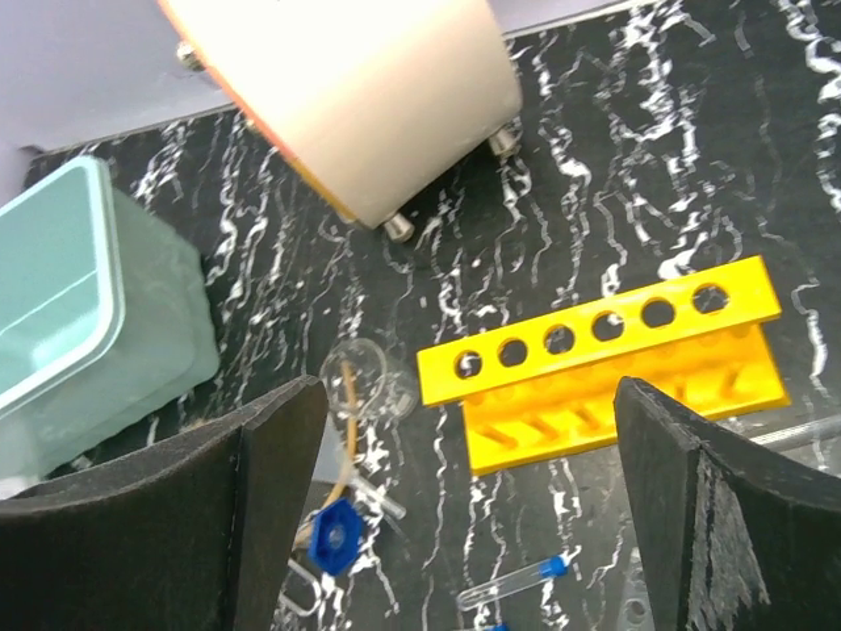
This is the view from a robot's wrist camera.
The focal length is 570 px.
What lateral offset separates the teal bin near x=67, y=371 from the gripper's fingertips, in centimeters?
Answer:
31.7 cm left
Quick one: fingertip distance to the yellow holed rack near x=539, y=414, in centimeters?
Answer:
29.1 cm
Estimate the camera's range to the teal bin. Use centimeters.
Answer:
43.0 cm
